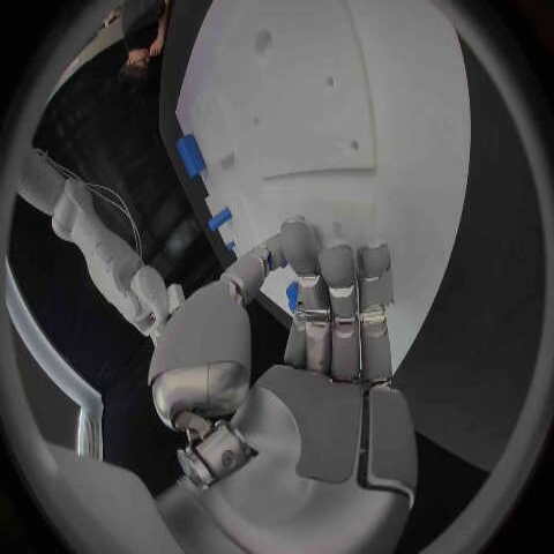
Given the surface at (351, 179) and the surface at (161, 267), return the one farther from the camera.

surface at (161, 267)

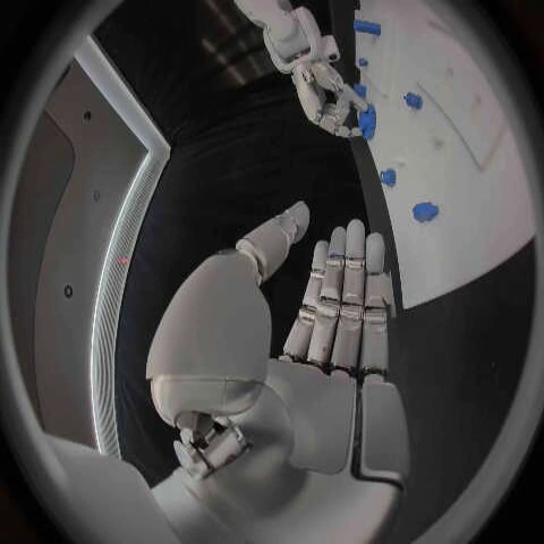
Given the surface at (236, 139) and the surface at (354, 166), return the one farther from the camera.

surface at (236, 139)

